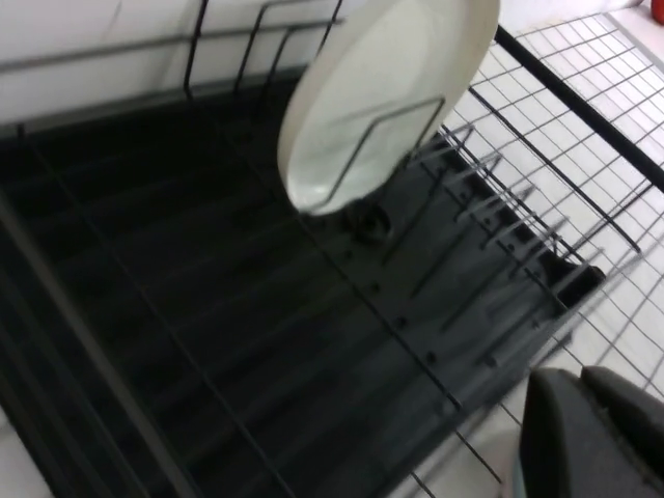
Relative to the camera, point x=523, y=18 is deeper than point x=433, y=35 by 40.3cm.
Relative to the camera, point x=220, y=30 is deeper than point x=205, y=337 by 8.0cm.
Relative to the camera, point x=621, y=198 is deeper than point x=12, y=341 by 38.1cm.
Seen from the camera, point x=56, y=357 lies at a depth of 31.3cm.
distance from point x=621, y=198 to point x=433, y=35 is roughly 37.5cm
